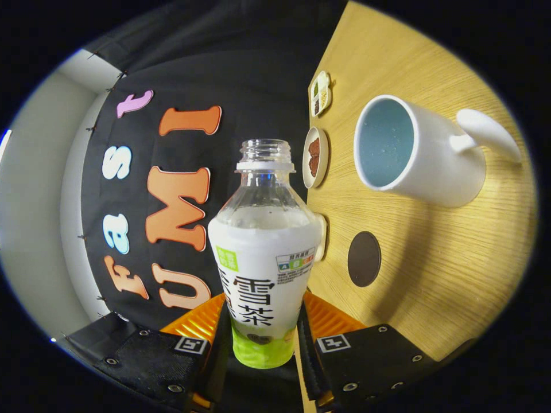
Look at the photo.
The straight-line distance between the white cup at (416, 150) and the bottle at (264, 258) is 94 millimetres.
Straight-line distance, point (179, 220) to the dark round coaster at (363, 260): 629 millimetres.
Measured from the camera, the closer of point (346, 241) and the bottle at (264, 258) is the bottle at (264, 258).
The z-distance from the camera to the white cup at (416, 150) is 69 millimetres.
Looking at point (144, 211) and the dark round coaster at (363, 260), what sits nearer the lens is the dark round coaster at (363, 260).
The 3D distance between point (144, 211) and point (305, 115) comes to 793 millimetres.
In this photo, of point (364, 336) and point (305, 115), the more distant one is point (305, 115).
